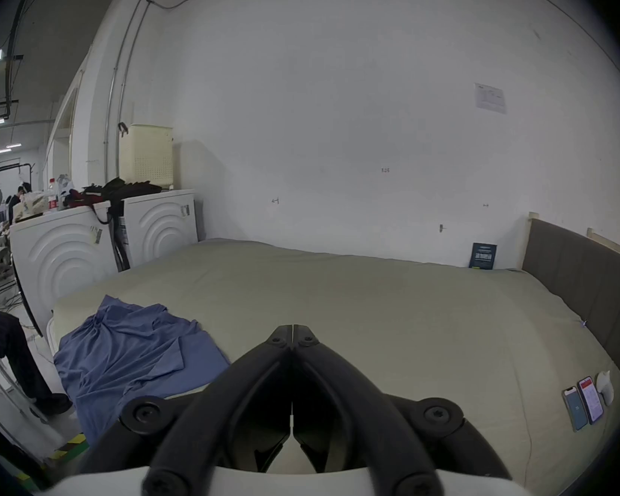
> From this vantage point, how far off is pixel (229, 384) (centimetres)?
6.0
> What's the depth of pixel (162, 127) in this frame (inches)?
44.0
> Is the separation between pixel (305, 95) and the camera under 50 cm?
No
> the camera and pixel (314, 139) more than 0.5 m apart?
Yes
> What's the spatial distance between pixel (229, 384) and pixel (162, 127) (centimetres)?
173.8
